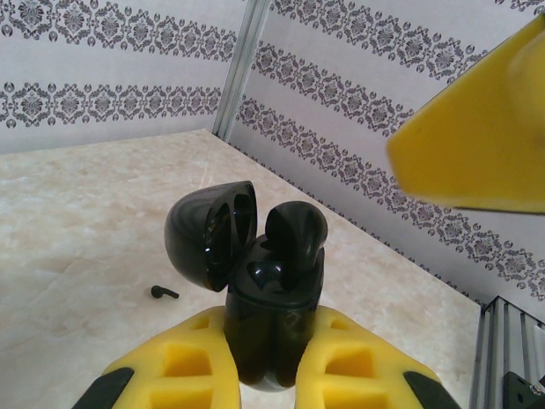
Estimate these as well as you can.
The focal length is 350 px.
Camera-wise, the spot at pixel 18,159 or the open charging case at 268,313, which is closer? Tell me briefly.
Looks like the open charging case at 268,313.
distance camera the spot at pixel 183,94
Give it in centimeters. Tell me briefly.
Approximately 76.9 cm.
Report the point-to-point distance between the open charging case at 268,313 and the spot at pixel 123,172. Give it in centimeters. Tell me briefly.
About 57.7 cm.
